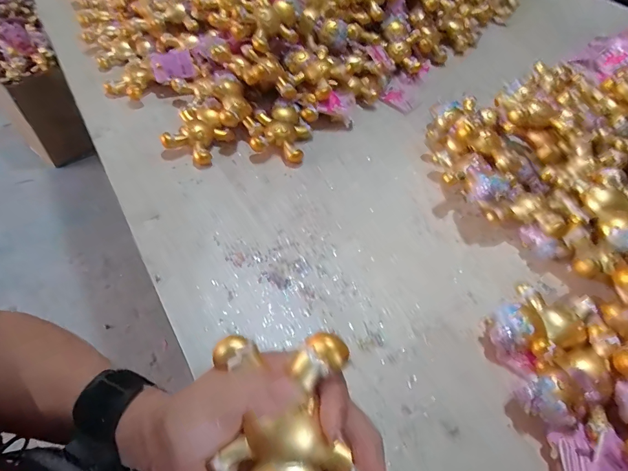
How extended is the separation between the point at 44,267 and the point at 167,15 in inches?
41.45

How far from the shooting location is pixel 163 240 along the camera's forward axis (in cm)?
42.6

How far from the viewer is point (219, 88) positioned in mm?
519

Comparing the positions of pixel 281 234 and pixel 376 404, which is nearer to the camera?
pixel 376 404

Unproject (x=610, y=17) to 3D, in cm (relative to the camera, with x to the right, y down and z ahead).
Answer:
(75.9, -56.6, 105.7)

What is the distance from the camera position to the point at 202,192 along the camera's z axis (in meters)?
0.47

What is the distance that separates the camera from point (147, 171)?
489 mm

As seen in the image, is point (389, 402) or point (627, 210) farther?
point (627, 210)

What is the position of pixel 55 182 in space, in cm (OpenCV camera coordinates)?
(-102.5, -21.0, 138.7)

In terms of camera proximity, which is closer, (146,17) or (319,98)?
(319,98)

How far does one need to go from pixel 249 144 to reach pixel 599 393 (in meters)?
0.45

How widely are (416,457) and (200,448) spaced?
0.21 metres

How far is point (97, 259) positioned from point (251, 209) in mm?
1045

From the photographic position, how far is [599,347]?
371mm

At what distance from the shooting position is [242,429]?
7.98 inches

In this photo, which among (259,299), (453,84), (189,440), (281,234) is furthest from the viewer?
(453,84)

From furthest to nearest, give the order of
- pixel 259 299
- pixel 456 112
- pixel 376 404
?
pixel 456 112, pixel 259 299, pixel 376 404

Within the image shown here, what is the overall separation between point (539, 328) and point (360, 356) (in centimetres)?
16.8

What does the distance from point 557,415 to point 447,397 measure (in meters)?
0.08

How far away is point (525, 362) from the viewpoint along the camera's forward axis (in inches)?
14.75

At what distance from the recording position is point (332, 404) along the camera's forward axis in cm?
19.7

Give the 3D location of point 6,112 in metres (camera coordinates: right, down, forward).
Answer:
(-1.230, -0.494, 1.379)

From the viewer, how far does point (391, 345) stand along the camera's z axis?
38.3cm
